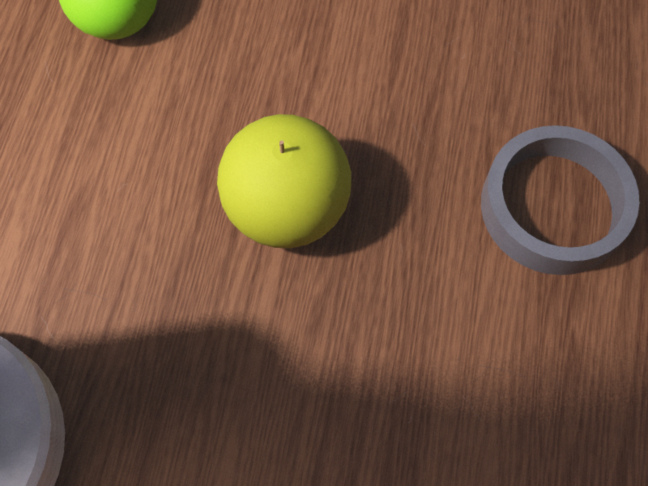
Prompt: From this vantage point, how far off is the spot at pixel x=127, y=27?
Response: around 547 millimeters

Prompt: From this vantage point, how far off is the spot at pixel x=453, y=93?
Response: around 562 millimeters

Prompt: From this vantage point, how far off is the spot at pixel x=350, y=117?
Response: around 554 millimeters

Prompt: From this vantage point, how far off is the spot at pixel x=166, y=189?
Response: around 532 millimeters

